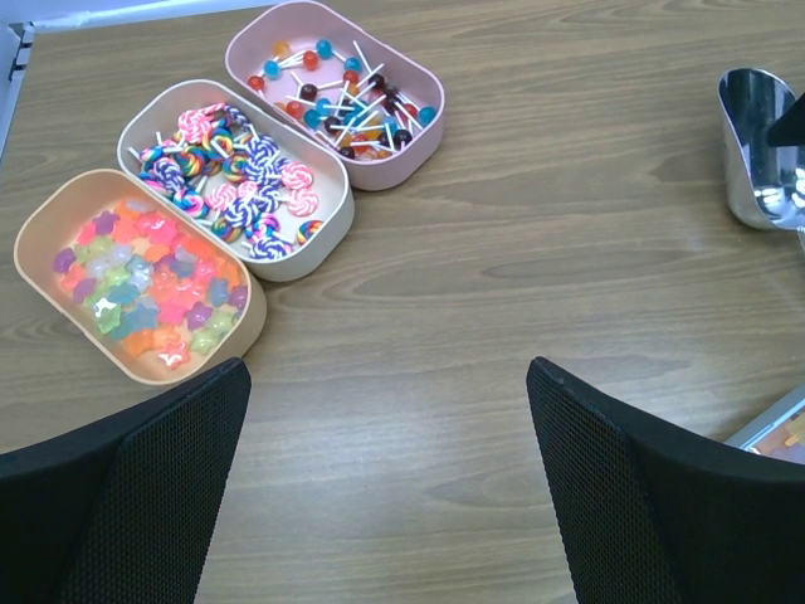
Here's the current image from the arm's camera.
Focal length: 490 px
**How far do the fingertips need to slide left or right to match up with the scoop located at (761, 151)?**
For the fingers to line up with the scoop located at (761, 151), the hand should shift 25.2 cm right.

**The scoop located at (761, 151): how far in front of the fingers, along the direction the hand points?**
The axial distance from the jaws to the scoop located at (761, 151) is 21.6 cm.

